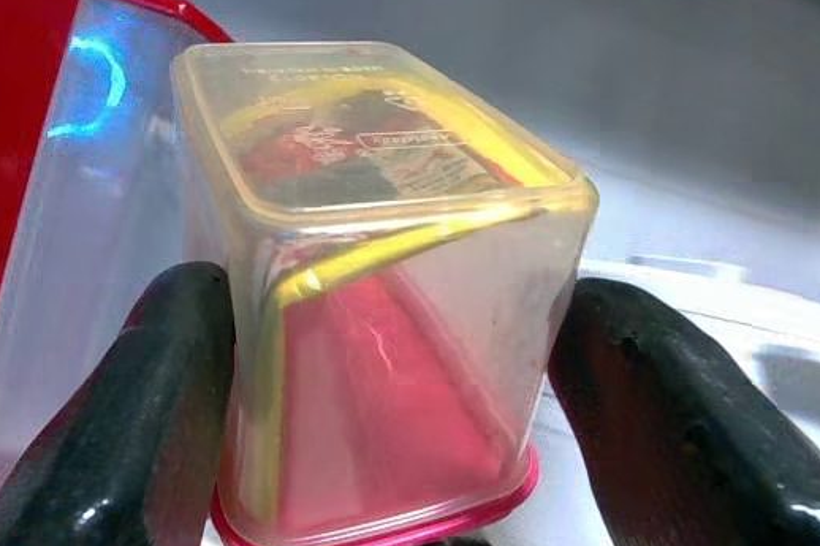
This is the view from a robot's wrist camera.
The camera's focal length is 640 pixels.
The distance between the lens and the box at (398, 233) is 0.079 metres.
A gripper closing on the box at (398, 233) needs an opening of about 0.046 metres.
